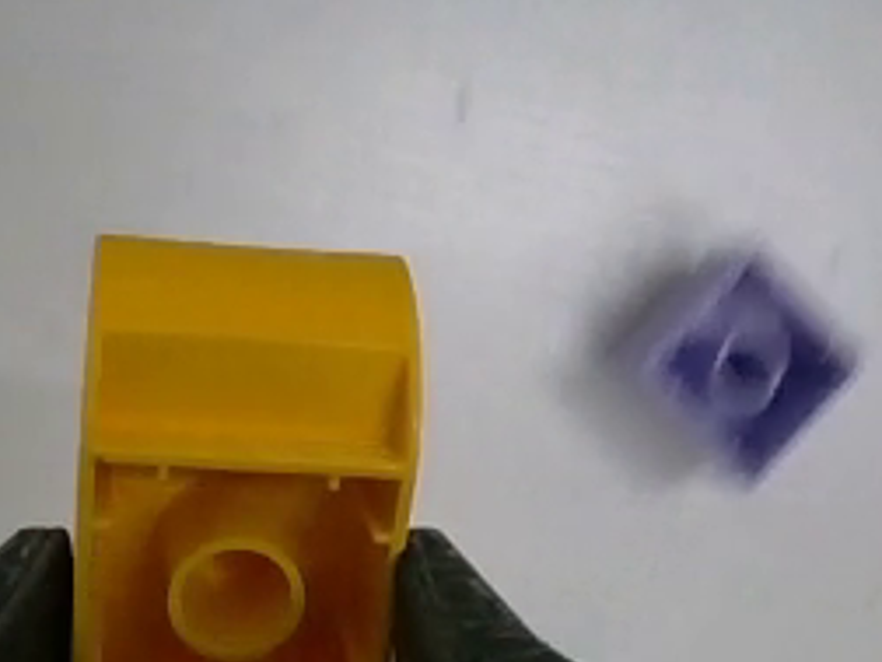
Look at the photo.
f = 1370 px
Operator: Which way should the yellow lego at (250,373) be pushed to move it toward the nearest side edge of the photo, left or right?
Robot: left
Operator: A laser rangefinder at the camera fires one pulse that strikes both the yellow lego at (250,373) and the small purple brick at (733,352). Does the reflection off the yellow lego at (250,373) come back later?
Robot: no
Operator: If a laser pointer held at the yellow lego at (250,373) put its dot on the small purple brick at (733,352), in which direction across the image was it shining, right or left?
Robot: right
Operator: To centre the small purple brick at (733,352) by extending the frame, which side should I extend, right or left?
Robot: right
